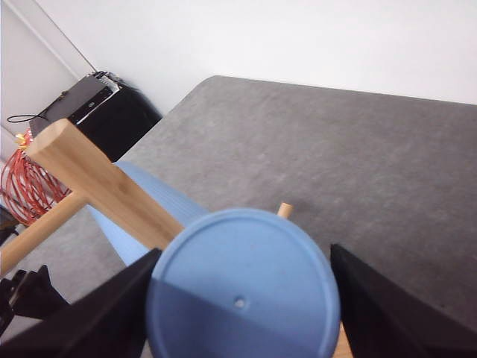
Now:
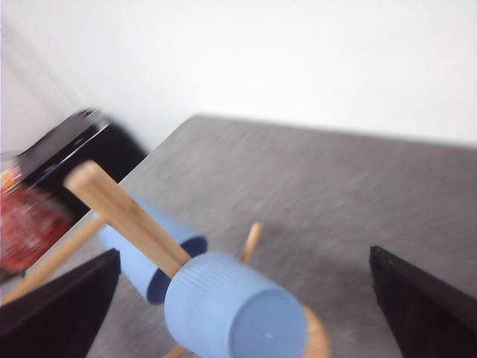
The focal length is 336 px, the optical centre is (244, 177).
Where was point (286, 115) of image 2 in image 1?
[315, 75]
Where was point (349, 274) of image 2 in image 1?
[391, 262]
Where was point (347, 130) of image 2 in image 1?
[389, 91]
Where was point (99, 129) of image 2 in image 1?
[111, 93]
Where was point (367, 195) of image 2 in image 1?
[413, 169]
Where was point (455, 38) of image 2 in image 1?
out of view
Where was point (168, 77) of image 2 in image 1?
[181, 33]
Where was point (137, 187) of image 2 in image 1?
[149, 153]
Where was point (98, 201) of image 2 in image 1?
[69, 173]
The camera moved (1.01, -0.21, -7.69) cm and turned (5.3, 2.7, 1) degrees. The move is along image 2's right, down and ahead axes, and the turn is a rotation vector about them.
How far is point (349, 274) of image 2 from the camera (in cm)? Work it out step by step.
Same point in image 1: (391, 262)
Lens distortion: small
Corrected for the turn = (391, 262) rotated by (-5.3, -2.7, -1) degrees = (378, 291)
Shift in x = 378 - 349 = 29 px
Pixels from centre = 378 - 244 = 134 px
Depth = (focal length × move right - pixels from centre × move ahead) / shift = (336 × 1.01 - 134 × (-7.69)) / 29 = (339.36 - (-1030.46)) / 29 = 1369.82 / 29 = 47.2 cm
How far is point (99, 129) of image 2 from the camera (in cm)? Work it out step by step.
Same point in image 1: (111, 93)
Lens distortion: small
Corrected for the turn = (111, 93) rotated by (-5.3, -2.7, -1) degrees = (94, 126)
Shift in x = 94 - 99 = -5 px, too small to triangulate
Estimated depth ≈ 166.7 cm
